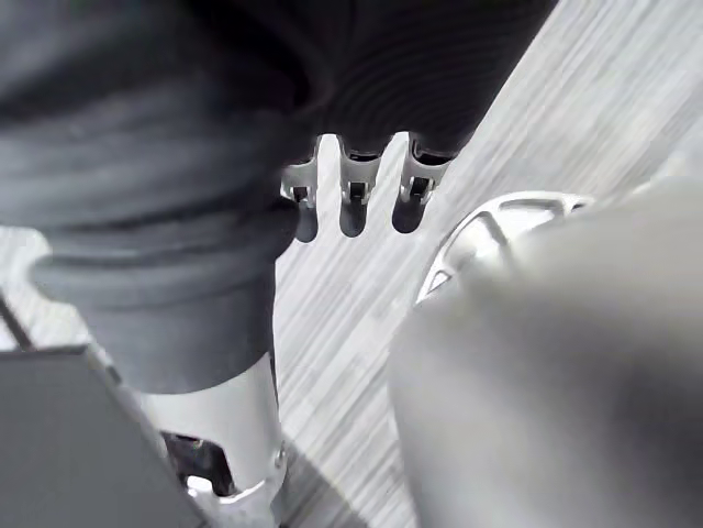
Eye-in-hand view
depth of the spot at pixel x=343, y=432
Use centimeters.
Approximately 67.5 centimeters
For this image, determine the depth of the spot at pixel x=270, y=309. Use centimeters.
Approximately 6.7 centimeters
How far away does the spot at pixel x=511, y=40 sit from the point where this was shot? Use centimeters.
Approximately 6.1 centimeters
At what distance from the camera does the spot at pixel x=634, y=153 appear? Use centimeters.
Approximately 49.9 centimeters
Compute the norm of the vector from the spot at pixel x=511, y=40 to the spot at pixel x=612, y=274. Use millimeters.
Approximately 119 millimeters
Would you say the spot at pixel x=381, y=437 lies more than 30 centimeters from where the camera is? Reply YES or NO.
YES
